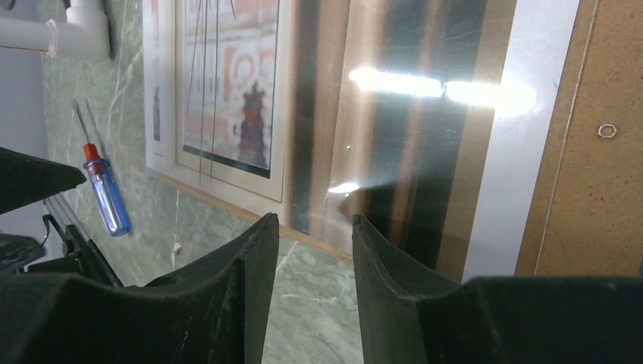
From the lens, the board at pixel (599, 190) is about 9.7 cm away.
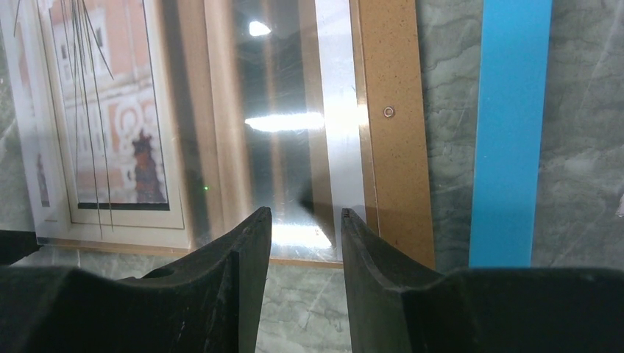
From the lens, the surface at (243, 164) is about 17.8 cm away.
